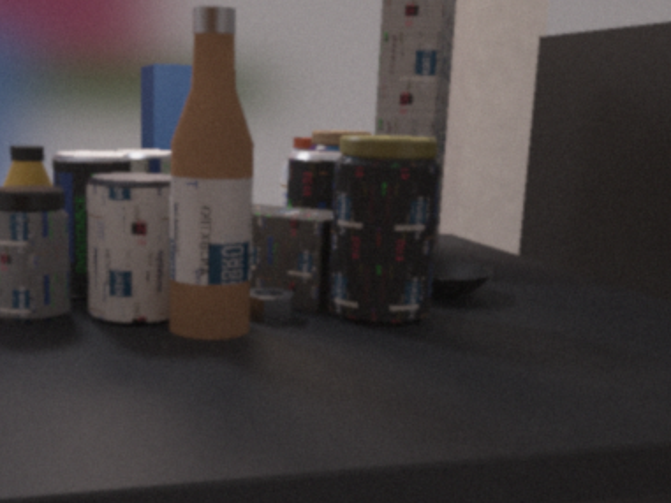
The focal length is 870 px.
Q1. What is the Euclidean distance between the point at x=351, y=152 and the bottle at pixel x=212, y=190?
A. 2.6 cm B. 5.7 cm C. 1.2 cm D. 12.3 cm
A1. D

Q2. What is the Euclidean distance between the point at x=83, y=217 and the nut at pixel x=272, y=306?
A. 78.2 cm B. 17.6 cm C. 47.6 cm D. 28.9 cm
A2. B

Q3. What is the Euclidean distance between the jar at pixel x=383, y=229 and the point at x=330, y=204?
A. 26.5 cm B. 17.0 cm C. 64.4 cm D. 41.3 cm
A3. B

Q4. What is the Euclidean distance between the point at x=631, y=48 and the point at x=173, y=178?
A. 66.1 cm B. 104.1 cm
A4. A

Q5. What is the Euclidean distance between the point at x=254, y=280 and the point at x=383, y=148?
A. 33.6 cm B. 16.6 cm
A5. B

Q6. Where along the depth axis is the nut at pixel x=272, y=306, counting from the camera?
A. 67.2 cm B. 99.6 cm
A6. A

